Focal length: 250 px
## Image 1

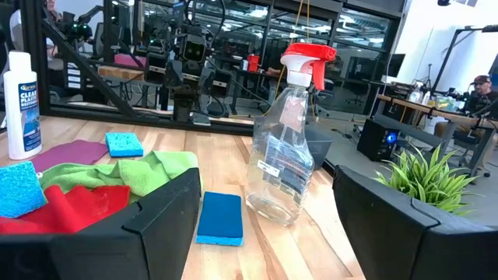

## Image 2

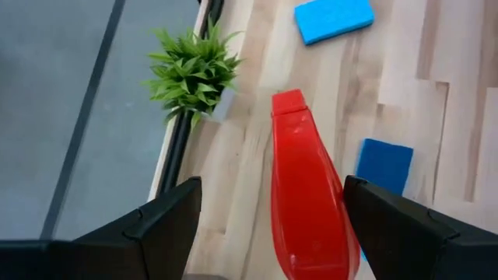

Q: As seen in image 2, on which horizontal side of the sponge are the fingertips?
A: Left
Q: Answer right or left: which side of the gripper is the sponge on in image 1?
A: Left
